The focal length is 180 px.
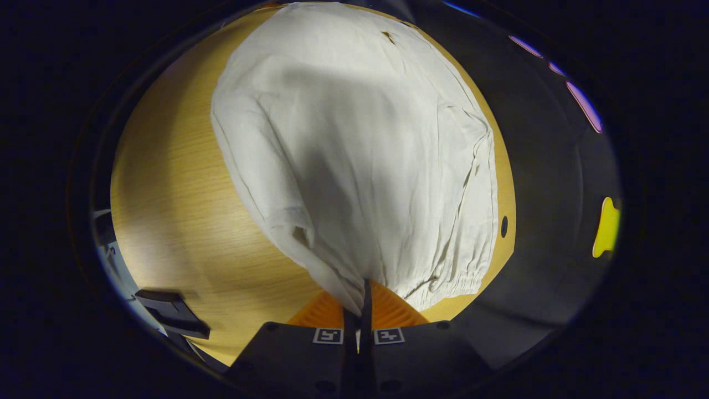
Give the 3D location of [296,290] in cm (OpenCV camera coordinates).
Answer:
(-4.5, 7.5, 11.5)

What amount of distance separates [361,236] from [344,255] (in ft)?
0.069

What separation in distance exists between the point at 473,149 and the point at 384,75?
177mm

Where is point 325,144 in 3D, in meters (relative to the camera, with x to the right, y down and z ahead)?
(-0.021, -0.049, 0.120)

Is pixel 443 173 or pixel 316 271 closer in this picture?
pixel 316 271

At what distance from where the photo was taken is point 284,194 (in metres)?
0.104

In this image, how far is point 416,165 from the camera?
15.8 centimetres

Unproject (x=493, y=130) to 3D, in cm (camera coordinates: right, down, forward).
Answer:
(34.6, -20.9, 30.5)

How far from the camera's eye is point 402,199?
0.151 m

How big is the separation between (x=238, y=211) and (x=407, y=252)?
0.145 m

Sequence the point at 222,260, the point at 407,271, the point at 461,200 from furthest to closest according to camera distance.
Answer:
the point at 461,200
the point at 407,271
the point at 222,260

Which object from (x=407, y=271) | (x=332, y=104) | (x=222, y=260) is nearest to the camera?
(x=222, y=260)

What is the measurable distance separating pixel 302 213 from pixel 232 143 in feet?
0.240

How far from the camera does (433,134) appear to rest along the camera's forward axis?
0.560ft

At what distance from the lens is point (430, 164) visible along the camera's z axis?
0.544 feet

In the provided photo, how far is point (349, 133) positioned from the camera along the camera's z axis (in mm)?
129

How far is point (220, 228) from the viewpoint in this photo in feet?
0.309

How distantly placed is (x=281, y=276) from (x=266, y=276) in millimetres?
11

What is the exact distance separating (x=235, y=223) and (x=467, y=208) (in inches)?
9.95

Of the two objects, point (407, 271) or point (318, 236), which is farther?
point (407, 271)

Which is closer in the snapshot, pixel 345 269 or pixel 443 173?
pixel 345 269

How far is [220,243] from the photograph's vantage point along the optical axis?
0.093 metres

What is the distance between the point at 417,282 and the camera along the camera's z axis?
0.164m
